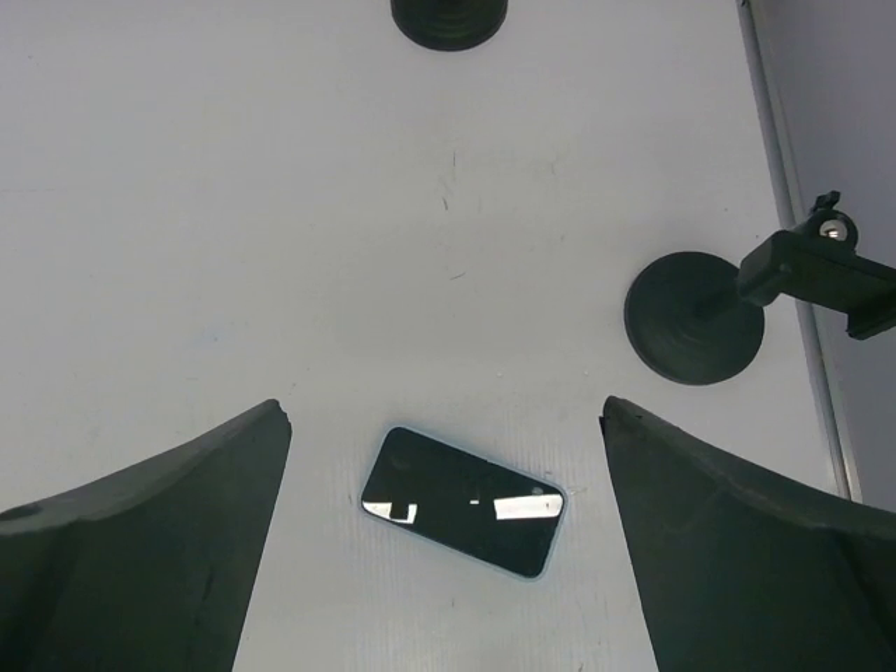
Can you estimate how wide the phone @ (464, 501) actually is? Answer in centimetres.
7.0cm
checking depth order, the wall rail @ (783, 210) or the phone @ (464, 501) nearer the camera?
the phone
